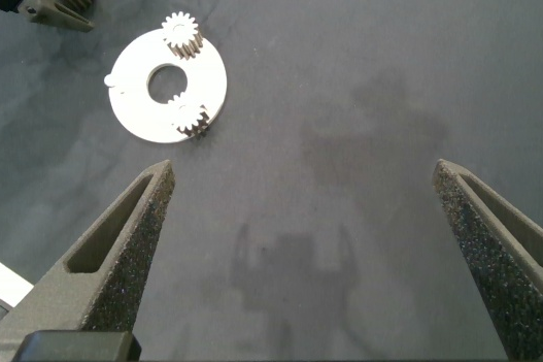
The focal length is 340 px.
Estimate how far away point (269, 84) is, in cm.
38.5
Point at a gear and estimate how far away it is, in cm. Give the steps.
Location: (183, 39)
Opposite edges: (169, 45), (197, 24)
Span in pixels = sqrt((197 - 169)^2 + (45 - 24)^2) = 35 px
Actual span ≈ 3.8 cm
Distance = focal length * actual span / span in pixels = 340 * 3.8 / 35 = 36.9 cm
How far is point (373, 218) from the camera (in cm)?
35.9
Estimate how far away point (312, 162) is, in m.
0.37
